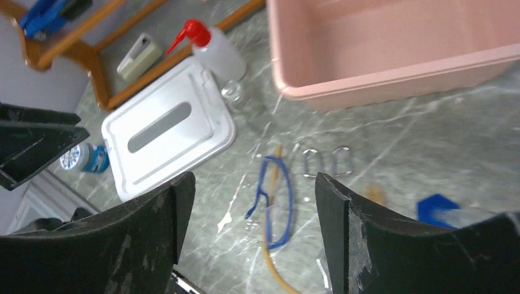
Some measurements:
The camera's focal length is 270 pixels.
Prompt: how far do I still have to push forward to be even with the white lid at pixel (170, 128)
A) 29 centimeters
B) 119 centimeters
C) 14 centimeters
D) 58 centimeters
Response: A

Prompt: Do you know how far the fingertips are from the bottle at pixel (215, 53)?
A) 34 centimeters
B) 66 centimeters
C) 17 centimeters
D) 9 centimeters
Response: A

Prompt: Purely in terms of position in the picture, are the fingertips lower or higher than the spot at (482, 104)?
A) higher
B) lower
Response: B

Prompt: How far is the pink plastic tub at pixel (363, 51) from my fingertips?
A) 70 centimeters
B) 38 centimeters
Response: B

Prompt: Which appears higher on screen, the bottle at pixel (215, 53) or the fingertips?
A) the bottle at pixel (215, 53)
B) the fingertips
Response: A

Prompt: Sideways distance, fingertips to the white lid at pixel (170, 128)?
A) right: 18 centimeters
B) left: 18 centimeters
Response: B

